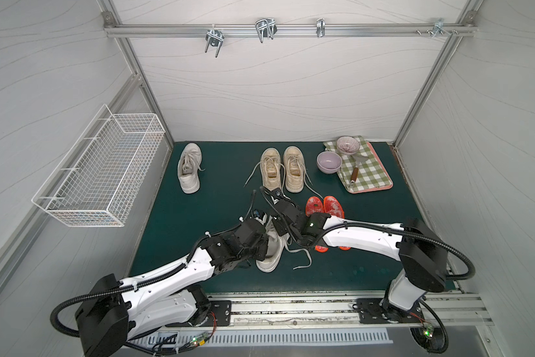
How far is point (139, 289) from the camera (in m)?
0.445
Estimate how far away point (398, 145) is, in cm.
124.8
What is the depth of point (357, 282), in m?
0.820
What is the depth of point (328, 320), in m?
0.741
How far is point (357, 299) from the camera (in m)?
0.786
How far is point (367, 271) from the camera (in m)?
0.838
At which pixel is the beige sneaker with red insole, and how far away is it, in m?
(294, 159), 1.070 m
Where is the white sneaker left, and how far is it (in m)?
(189, 162), 1.030 m
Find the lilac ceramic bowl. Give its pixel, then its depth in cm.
(328, 162), 112.8 cm
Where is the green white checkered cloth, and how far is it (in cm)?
(370, 175), 109.8 cm
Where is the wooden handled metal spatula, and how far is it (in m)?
(358, 158), 1.170 m
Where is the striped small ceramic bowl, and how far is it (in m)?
(347, 145), 1.201 m
